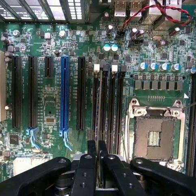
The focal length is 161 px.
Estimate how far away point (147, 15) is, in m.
0.175
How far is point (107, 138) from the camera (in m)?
0.206
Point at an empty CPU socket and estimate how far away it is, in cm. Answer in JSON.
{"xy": [155, 136], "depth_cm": 20.7}
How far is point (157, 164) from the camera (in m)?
0.100
